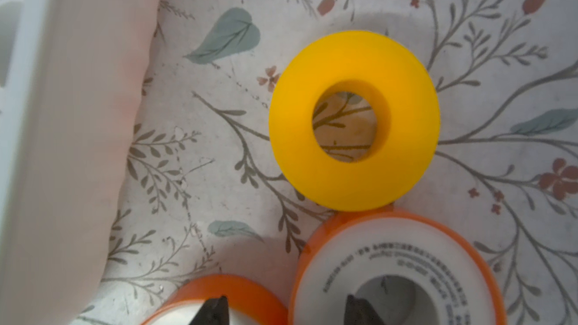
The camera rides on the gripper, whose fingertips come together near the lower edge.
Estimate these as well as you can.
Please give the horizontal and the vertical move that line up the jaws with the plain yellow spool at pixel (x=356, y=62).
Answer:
right by 0.9 inches; up by 2.7 inches
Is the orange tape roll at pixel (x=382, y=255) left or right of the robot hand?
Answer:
right
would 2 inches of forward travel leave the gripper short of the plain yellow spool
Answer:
nope
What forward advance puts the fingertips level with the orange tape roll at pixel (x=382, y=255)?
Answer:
0.5 inches
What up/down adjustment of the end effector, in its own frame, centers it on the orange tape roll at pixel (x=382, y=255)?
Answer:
up by 0.5 inches
